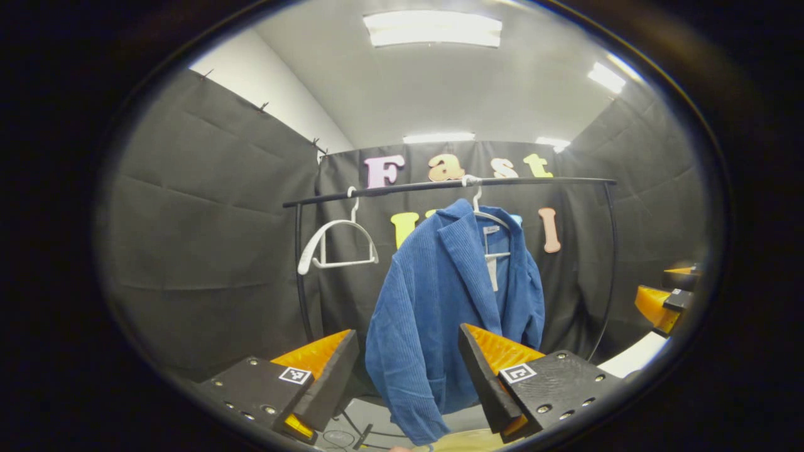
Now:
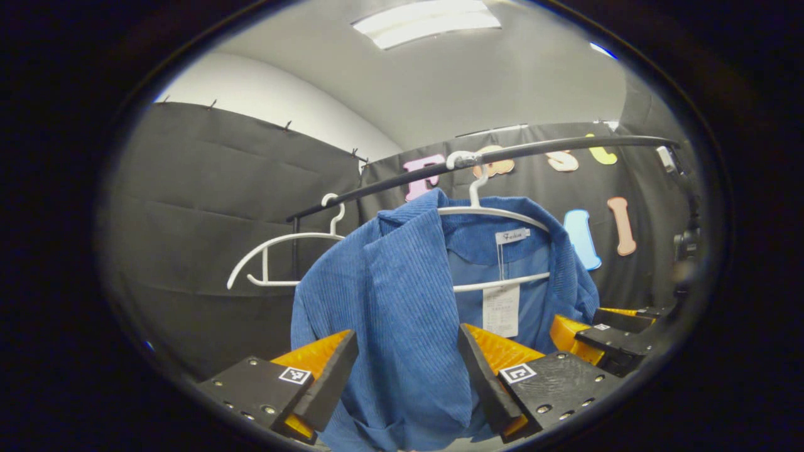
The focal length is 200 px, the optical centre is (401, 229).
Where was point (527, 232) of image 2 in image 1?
[498, 228]
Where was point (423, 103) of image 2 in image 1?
[384, 102]
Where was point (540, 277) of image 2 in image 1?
[505, 254]
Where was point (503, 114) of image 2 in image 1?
[455, 123]
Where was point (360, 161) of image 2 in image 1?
[319, 151]
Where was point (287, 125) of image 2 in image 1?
[263, 107]
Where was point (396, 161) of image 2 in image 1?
[356, 156]
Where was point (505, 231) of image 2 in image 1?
[488, 226]
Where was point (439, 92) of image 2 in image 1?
[403, 94]
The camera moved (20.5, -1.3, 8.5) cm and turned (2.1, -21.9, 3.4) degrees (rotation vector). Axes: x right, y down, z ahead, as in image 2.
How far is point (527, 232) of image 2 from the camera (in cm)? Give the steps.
Match in image 1: (498, 228)
Lens distortion: too large to triangulate
Estimated depth ≈ 23.4 cm
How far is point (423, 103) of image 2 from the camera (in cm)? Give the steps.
Match in image 1: (384, 102)
Lens distortion: too large to triangulate
Estimated depth ≈ 201.6 cm
